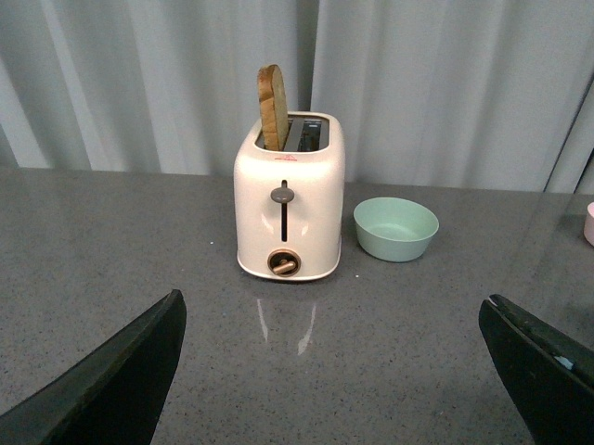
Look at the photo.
Compared with the jaws, the toaster is off to the left.
The toaster has a depth from the camera of 38.3 centimeters.
